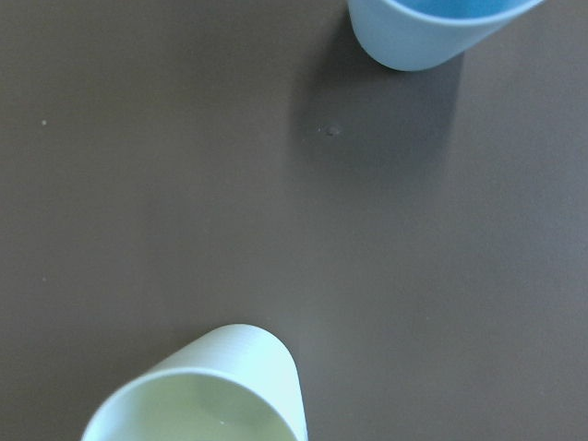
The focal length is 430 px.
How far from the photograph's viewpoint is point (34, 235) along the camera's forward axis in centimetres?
22.3

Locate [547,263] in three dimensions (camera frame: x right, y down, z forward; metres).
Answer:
(0.121, 0.021, 0.203)

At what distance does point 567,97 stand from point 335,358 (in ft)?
0.547

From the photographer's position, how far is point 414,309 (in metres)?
0.209

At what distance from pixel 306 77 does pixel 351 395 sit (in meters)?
0.159

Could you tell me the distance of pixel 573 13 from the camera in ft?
0.646

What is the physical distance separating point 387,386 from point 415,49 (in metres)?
0.156

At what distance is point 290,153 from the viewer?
21.0cm

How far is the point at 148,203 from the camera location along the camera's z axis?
8.55 inches

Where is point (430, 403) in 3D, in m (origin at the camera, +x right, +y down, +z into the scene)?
(0.068, 0.091, 0.211)

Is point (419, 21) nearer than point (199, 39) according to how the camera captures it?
Yes

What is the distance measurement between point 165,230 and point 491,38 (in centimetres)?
18.3

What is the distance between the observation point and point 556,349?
0.205m

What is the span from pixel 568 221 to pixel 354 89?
11.9cm

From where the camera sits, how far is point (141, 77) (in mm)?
214

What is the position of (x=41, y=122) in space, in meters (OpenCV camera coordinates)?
(-0.130, -0.051, 0.220)

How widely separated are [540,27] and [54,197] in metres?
0.253

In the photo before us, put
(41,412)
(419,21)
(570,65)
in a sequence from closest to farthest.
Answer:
1. (419,21)
2. (570,65)
3. (41,412)

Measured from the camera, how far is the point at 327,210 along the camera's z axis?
0.690 ft

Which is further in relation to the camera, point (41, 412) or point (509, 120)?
point (41, 412)

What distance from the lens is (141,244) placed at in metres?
0.219

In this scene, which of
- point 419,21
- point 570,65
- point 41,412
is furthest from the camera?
point 41,412

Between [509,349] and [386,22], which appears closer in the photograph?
[386,22]
